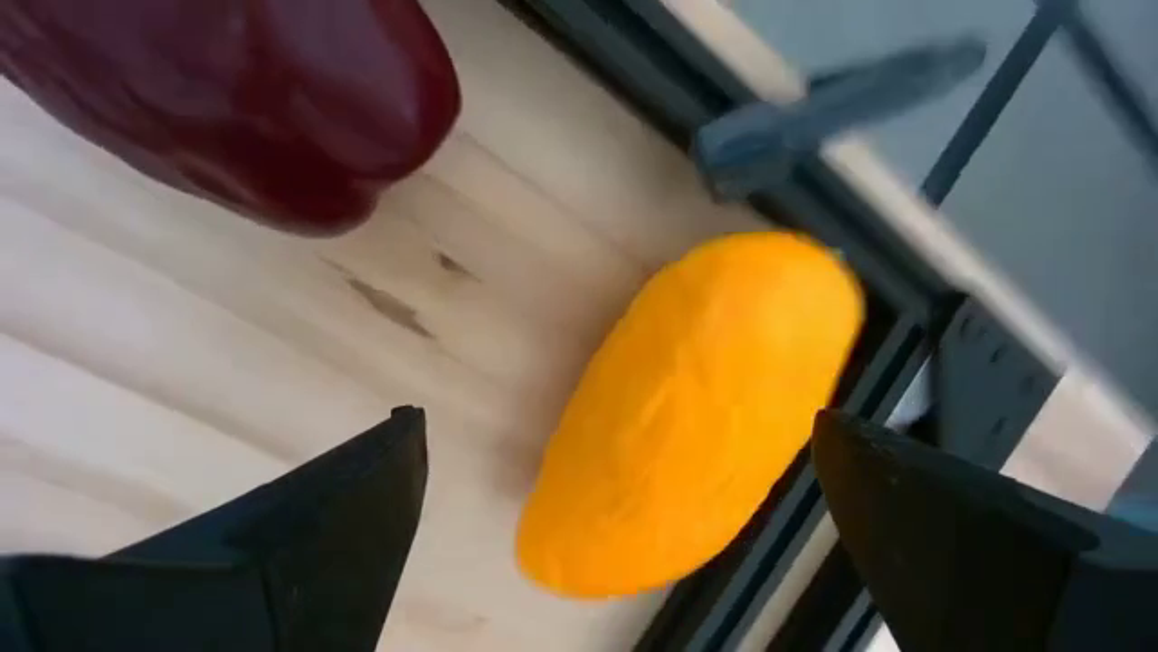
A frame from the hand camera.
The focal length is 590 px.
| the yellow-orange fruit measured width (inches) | 2.3 |
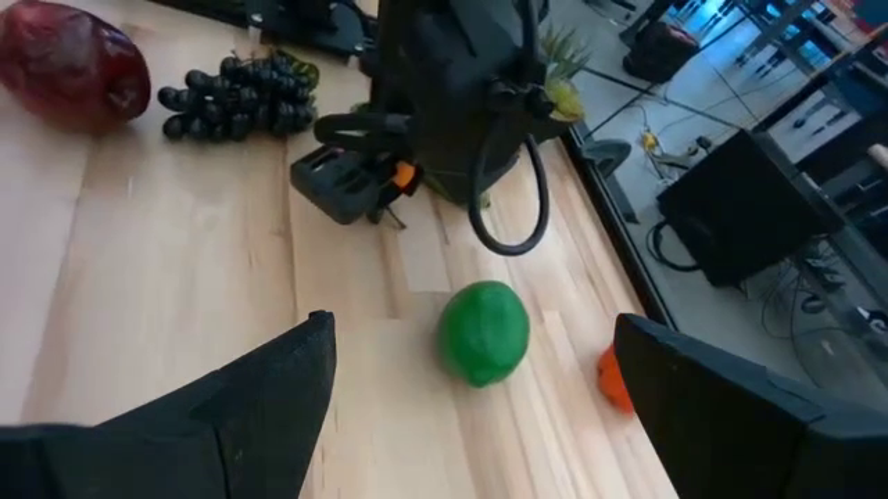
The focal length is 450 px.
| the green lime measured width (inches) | 2.7 |
